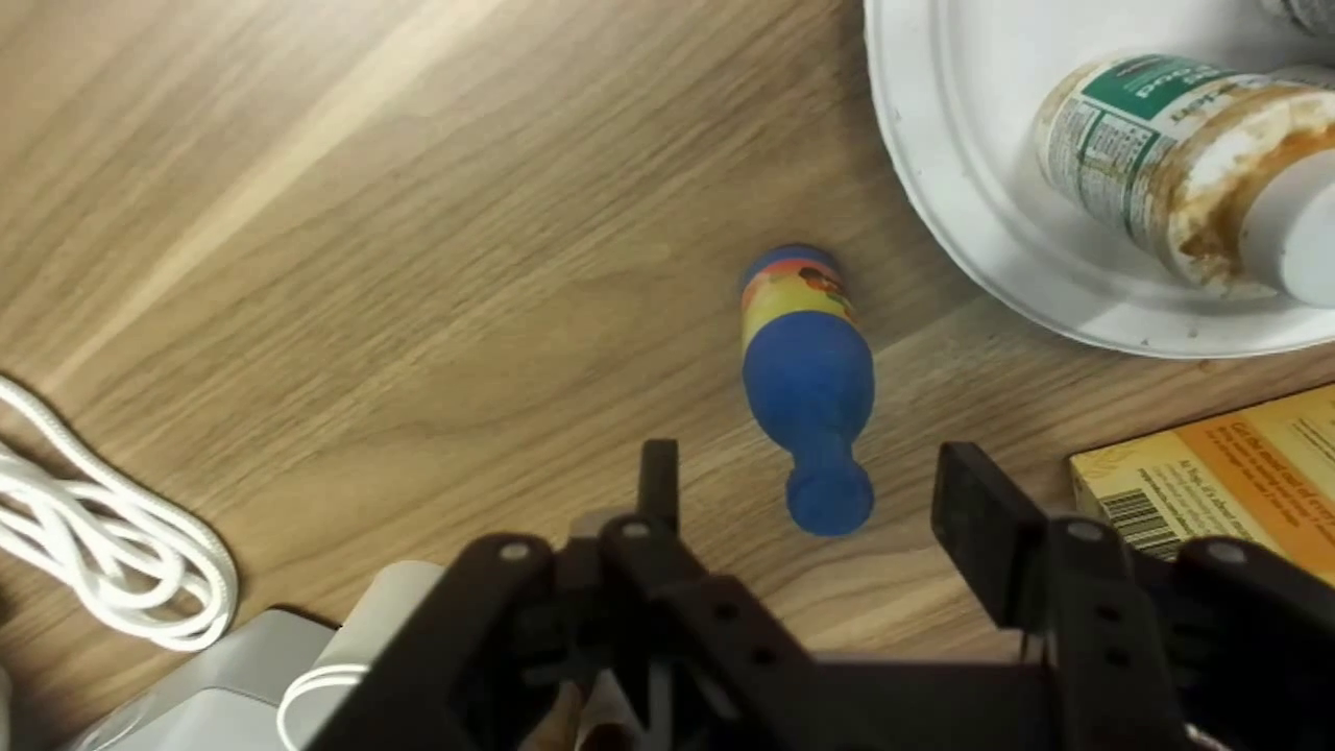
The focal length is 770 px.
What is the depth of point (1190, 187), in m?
0.148
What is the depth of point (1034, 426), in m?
0.265
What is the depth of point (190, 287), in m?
0.257
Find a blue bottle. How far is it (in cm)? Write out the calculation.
Pixel: (806, 380)
Edge pixels: (745, 392), (874, 389)
Apparent size = √((874 − 745)² + (392 − 389)²) = 129 px
Physical size ≈ 3.0 cm
Depth = focal length × physical size ÷ apparent size = 770 × 3.0 ÷ 129 = 17.9 cm
